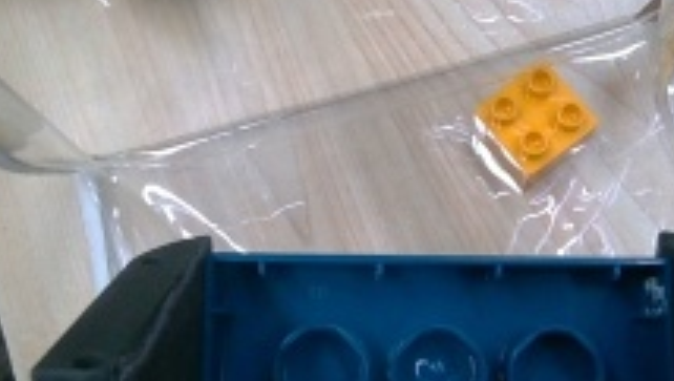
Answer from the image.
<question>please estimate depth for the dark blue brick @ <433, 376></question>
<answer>~89 mm.</answer>
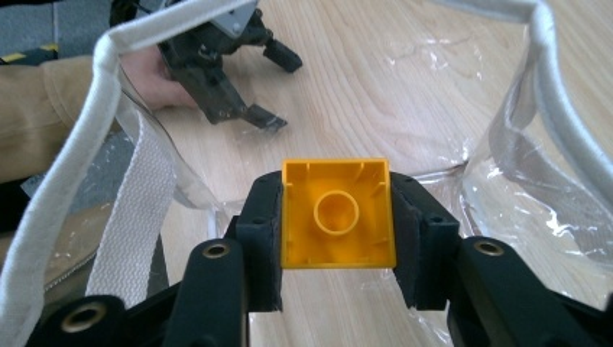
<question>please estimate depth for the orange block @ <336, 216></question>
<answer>~106 mm.</answer>
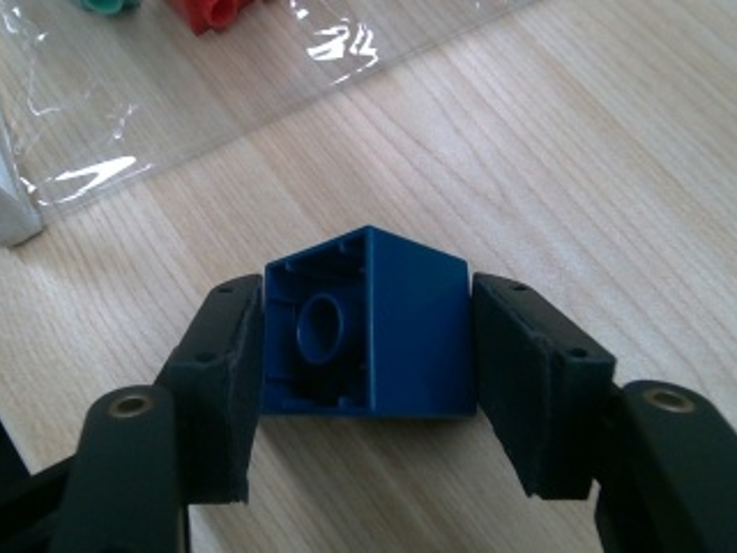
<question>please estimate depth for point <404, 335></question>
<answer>~76 mm.</answer>
